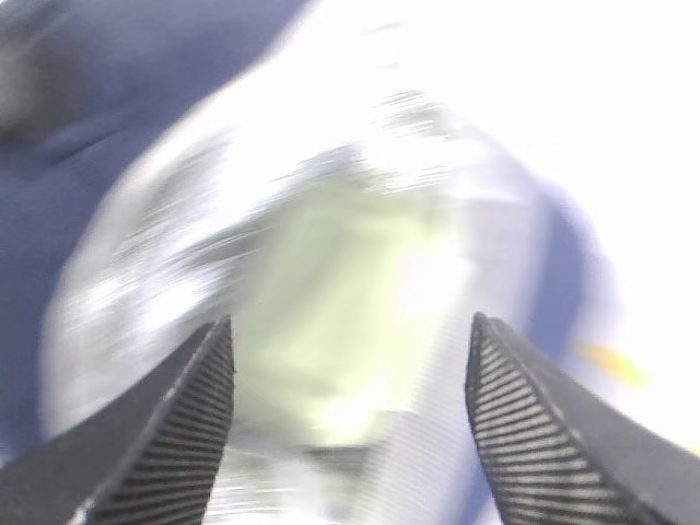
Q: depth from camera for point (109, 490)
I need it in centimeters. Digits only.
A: 6.2
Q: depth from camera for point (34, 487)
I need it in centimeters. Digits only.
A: 6.2
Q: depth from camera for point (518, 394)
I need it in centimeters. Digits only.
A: 9.1
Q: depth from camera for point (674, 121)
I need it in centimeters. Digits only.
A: 30.3
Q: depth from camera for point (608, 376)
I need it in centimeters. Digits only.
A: 28.3
